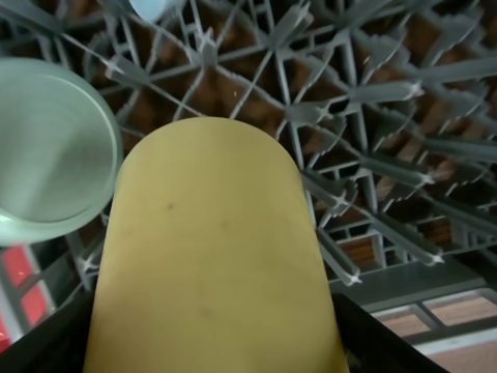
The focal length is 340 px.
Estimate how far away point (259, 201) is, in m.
0.087
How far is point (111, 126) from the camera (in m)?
0.209
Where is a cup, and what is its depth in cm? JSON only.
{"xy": [207, 249], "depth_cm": 7.7}
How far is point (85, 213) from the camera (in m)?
0.198
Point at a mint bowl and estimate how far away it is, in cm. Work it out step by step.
Pixel: (8, 150)
Opposite edges: (2, 58), (19, 243)
Apparent size = sqrt((19 - 2)**2 + (243 - 58)**2) = 186 px
True size ~ 9.6 cm
Distance = focal length * true size / apparent size = 340 * 9.6 / 186 = 17.5 cm
